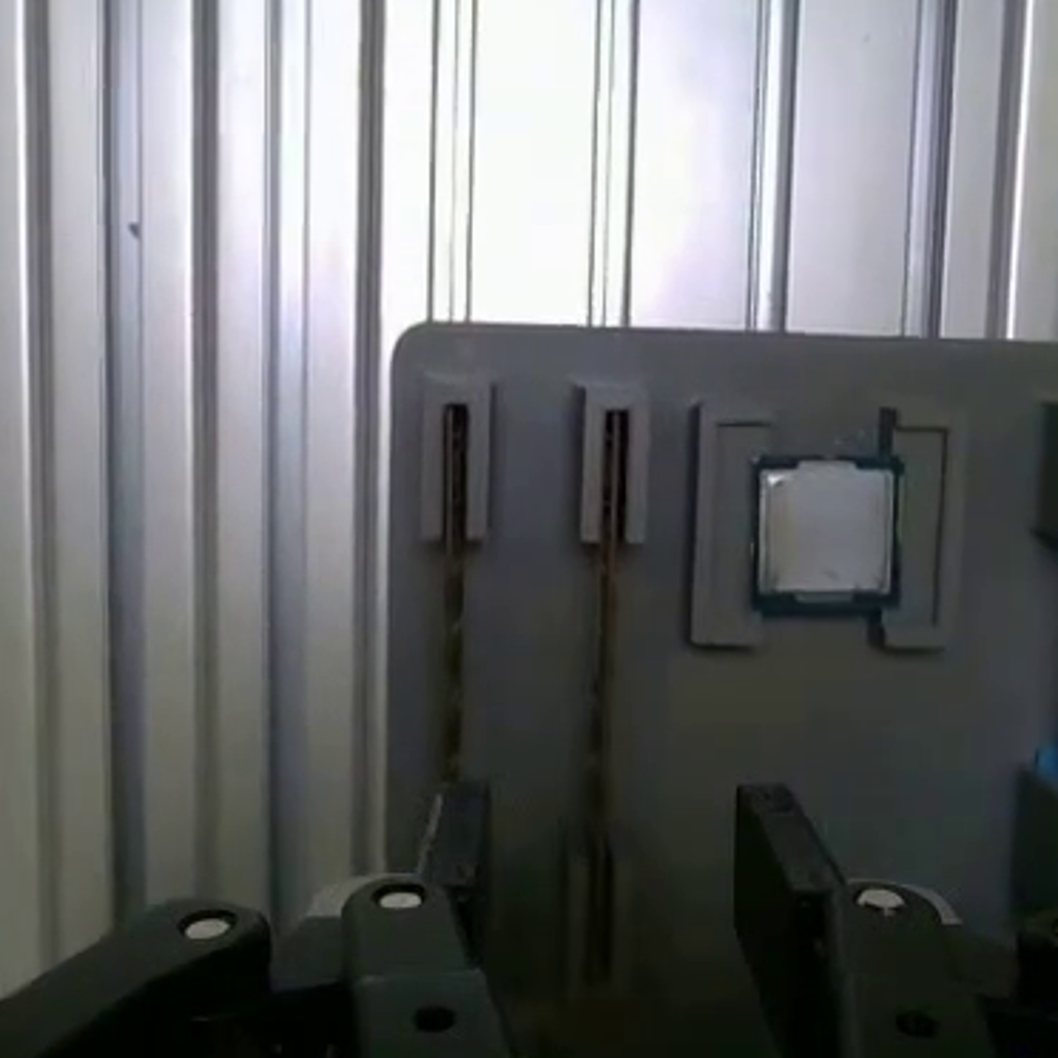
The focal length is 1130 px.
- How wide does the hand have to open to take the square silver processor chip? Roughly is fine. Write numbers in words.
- Three centimetres.
